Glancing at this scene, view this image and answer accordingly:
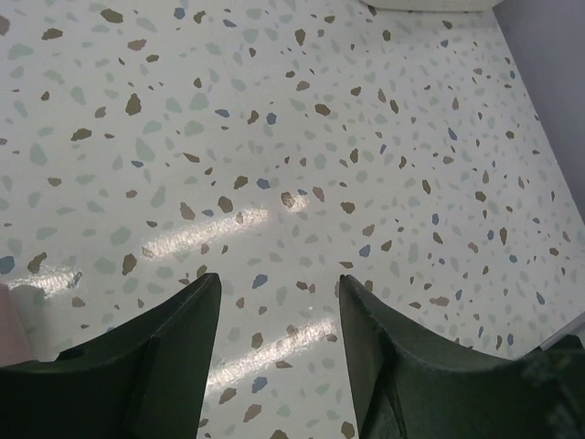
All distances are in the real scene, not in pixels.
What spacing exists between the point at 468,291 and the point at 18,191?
0.52m

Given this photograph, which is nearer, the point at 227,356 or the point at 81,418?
the point at 81,418

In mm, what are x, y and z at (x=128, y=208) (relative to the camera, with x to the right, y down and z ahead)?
(-165, -14, 344)

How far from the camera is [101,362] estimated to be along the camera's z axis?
0.06 meters

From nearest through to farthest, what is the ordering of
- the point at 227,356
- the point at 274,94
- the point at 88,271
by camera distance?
the point at 88,271 → the point at 227,356 → the point at 274,94

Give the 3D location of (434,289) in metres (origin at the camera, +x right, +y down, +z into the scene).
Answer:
(0.174, 0.086, 0.455)

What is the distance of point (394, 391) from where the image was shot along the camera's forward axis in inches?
2.75

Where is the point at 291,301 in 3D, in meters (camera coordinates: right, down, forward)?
(-0.008, 0.085, 0.384)

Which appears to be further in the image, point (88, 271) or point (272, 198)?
point (272, 198)

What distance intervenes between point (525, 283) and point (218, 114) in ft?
1.59

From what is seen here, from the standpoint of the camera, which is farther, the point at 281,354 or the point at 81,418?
the point at 281,354

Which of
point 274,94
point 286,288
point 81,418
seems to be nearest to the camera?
point 81,418

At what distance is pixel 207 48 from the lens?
0.41 m

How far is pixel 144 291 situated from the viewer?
1.098 feet

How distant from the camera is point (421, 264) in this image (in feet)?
1.49

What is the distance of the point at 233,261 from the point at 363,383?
0.28 metres

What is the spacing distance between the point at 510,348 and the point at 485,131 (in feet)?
1.05

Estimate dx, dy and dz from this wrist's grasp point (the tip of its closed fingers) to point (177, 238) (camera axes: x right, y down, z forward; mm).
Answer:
(-112, -9, 206)

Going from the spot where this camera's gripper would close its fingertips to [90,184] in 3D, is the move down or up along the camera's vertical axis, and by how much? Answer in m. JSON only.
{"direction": "up", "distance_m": 0.061}

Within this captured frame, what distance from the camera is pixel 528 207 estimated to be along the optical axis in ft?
1.80

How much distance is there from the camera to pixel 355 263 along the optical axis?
0.42 metres

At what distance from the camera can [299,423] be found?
362 mm

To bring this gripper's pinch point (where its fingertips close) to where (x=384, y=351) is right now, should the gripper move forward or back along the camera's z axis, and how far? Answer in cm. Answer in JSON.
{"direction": "back", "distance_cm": 7.1}

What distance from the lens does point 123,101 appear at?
36.1 cm

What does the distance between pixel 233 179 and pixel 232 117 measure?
73 millimetres

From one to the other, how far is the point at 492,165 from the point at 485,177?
2.6 centimetres

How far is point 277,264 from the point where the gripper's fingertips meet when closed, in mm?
240
